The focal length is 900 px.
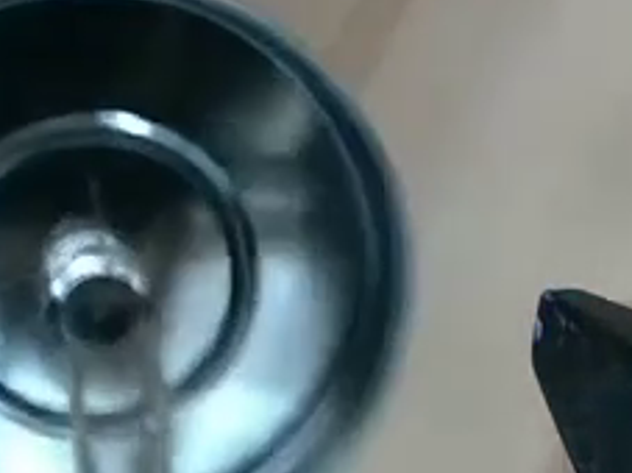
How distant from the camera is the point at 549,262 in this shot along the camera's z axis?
0.225 meters

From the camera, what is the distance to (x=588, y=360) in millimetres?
105

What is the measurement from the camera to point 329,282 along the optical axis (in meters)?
0.117

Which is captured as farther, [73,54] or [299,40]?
[299,40]

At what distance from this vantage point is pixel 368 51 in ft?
0.655

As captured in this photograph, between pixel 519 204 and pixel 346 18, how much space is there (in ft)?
0.196

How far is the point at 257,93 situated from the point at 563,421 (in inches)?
2.01

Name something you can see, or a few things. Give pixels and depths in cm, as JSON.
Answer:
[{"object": "silvery holder", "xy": [93, 315], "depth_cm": 10.7}]

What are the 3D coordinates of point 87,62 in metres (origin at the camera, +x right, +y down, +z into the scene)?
(-0.027, -0.021, 0.103)

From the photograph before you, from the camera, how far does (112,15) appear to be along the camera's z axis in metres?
0.103

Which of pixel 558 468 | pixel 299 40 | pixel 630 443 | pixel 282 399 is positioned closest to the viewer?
pixel 630 443

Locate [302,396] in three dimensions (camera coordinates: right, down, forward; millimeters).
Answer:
(-2, 21, 121)

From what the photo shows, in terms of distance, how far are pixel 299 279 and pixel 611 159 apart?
12.9 centimetres

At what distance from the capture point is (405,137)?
207mm

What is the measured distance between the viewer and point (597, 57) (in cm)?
21.6

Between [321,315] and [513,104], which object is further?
[513,104]

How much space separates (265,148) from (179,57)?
15 mm

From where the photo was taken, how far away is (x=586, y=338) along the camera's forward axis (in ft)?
0.346
